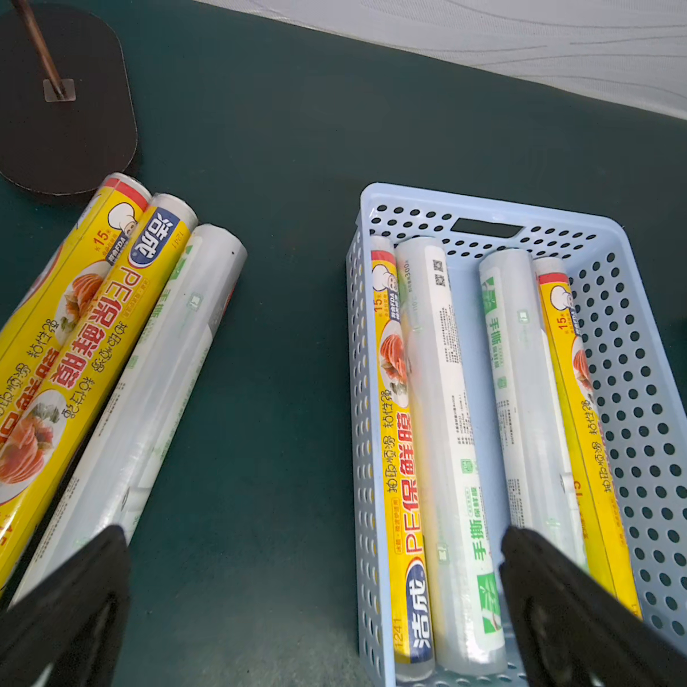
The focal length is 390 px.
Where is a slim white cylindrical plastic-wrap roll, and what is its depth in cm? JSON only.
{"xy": [470, 645], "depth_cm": 24.5}
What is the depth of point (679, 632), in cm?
28.3
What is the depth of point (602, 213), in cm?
48.3
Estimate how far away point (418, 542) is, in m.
0.267
